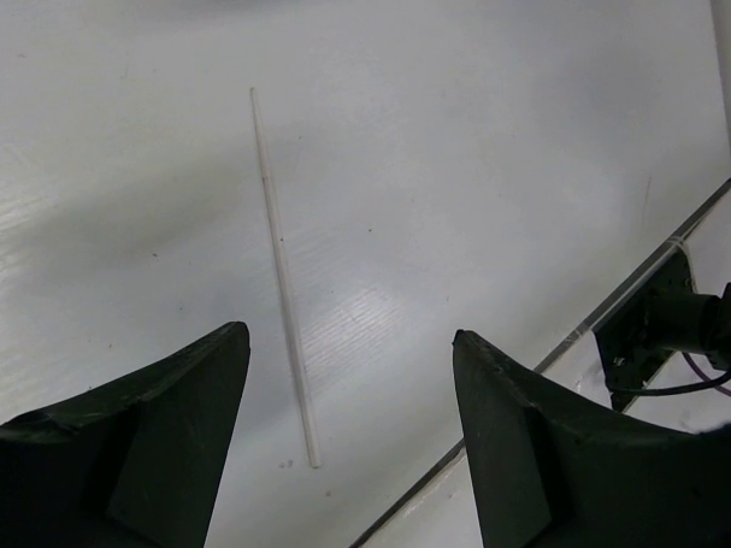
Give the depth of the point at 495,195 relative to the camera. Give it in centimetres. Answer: 38.5 cm
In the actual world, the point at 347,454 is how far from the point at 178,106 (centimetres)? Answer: 23.6 cm
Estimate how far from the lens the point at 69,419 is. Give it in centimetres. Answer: 7.3 cm
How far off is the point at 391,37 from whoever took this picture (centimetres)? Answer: 32.2 cm
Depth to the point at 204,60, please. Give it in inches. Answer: 10.0 in
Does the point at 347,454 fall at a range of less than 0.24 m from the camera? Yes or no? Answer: no
